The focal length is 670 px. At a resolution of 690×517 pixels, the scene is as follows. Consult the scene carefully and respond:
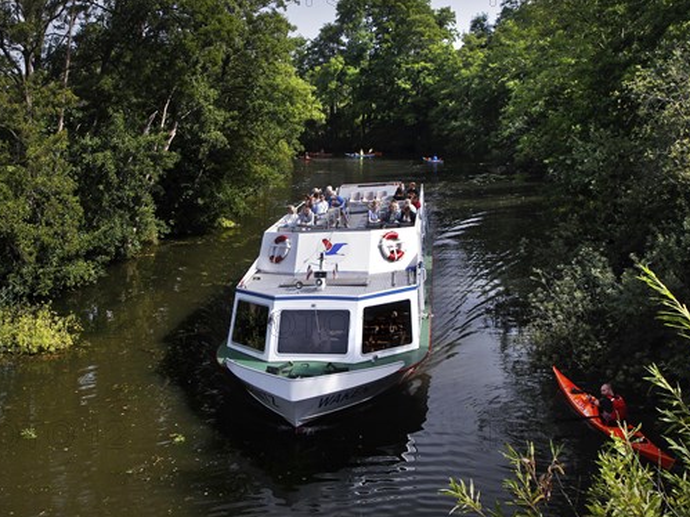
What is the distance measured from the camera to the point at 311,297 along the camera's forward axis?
14.8 m

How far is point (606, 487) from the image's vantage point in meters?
4.08

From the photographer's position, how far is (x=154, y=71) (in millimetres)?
27042

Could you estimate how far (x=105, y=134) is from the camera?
83.7ft

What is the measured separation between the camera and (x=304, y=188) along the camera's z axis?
1918 inches

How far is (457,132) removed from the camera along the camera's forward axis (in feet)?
207

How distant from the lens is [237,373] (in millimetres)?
14069

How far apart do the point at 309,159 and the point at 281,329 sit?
57.6 m

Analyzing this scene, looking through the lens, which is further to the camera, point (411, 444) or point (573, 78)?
point (573, 78)

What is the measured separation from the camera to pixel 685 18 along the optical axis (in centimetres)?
1789

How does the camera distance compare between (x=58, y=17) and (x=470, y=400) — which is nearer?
(x=470, y=400)

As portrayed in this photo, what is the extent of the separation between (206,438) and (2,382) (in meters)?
6.36

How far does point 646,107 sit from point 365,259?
7746mm

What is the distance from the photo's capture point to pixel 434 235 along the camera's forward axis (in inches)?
1213

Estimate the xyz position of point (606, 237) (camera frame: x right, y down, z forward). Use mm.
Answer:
(7061, -579, 18052)

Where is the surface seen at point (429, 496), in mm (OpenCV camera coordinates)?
(1439, 4067, 11457)

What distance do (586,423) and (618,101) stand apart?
428 inches

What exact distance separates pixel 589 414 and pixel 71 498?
31.4ft

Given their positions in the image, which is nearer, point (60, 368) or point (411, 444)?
point (411, 444)

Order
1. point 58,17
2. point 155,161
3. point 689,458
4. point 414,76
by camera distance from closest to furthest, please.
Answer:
1. point 689,458
2. point 58,17
3. point 155,161
4. point 414,76

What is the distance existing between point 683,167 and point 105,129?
20.0 metres

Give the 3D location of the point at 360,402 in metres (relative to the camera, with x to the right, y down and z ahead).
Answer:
(0.32, 3.06, 14.19)

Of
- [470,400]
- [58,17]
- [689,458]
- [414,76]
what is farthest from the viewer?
[414,76]
